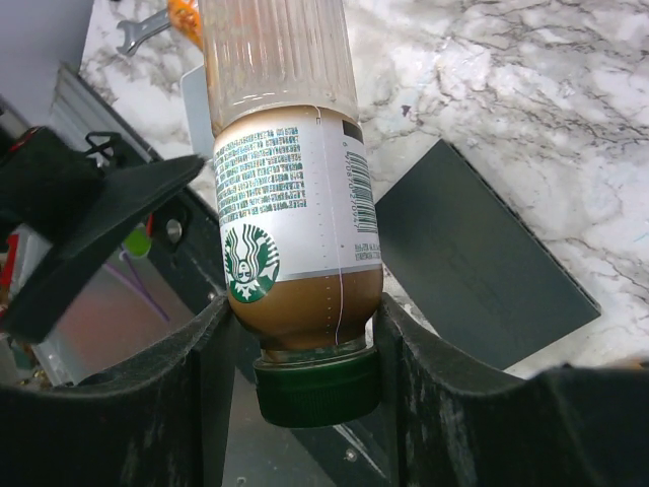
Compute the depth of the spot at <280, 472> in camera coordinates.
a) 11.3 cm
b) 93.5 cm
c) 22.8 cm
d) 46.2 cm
d) 46.2 cm
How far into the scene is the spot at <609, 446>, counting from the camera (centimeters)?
3.0 cm.
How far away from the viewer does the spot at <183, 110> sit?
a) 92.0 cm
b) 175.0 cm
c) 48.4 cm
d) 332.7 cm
c) 48.4 cm
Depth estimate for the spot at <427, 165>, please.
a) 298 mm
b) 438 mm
a) 298 mm
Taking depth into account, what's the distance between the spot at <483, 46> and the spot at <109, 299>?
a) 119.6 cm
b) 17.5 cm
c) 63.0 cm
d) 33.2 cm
c) 63.0 cm
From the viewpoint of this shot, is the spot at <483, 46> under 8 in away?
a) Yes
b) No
b) No
